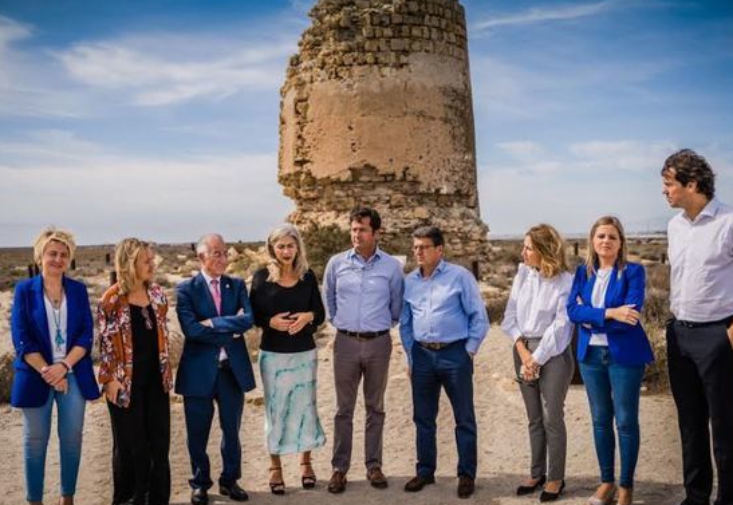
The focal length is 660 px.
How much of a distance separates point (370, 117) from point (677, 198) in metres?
7.79

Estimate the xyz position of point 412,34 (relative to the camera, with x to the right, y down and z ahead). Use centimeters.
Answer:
(77, -368, 1118)

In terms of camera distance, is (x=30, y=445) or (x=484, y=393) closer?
(x=30, y=445)

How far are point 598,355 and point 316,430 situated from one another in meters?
2.00

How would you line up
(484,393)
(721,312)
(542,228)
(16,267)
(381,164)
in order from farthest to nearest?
1. (16,267)
2. (381,164)
3. (484,393)
4. (542,228)
5. (721,312)

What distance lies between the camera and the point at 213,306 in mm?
4356

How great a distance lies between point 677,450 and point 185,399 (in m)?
3.75

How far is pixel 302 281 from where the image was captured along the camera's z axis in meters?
4.55

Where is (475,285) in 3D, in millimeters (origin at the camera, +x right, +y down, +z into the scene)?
(754, 233, 4572)

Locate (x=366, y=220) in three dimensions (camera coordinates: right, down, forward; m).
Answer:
(0.00, -0.23, 4.68)

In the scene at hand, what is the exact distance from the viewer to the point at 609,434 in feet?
13.4

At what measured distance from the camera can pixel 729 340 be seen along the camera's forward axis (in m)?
3.52

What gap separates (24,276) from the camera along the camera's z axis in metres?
28.9

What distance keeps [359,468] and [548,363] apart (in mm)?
1768

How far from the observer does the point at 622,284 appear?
13.0ft

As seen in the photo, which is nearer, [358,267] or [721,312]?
[721,312]

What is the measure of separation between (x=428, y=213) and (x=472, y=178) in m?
1.21

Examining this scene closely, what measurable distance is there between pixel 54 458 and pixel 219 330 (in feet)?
7.43

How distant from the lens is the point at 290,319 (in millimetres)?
4459

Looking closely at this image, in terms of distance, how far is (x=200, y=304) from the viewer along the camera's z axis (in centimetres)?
433

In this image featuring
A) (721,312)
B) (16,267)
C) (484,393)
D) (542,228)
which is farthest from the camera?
(16,267)

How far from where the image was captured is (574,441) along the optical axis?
216 inches
